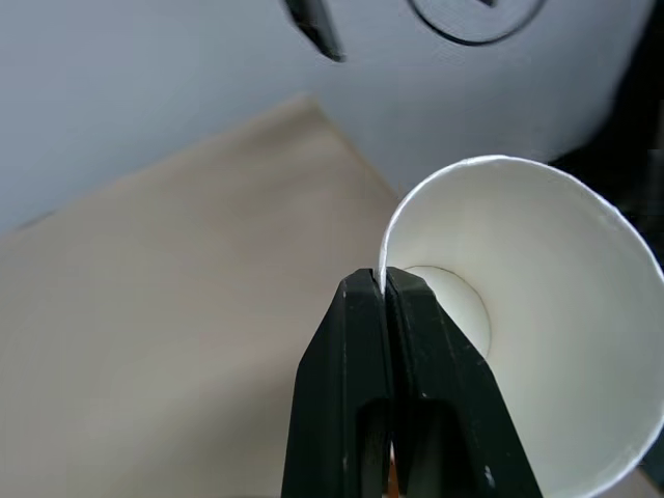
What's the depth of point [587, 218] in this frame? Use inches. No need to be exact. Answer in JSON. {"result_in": 4}
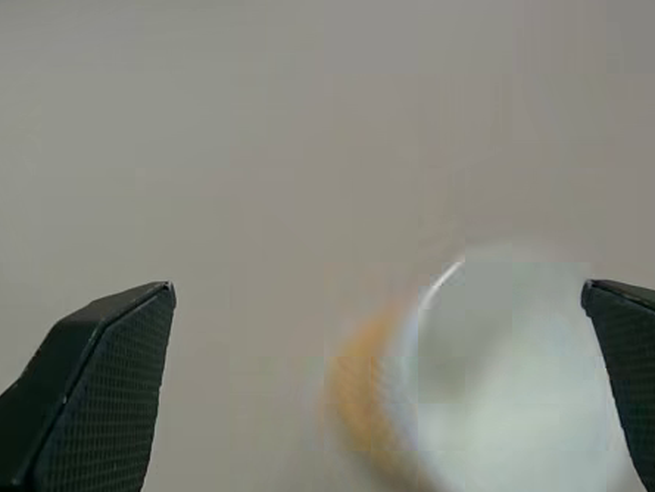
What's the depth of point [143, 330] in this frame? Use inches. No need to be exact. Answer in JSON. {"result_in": 3}
